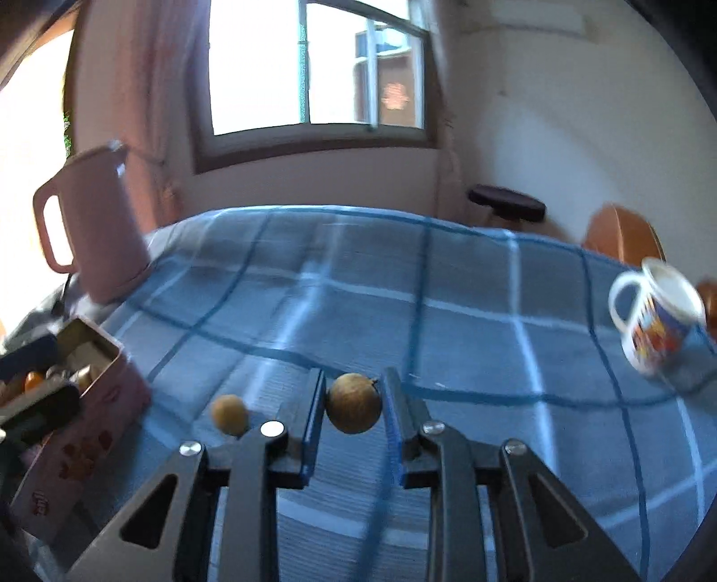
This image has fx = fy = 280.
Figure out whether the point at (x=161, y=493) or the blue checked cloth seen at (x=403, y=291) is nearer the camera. the point at (x=161, y=493)
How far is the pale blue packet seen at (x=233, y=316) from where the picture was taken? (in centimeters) There isn't a pale blue packet in this view.
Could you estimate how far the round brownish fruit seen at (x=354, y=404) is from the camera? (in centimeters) 10.7 cm
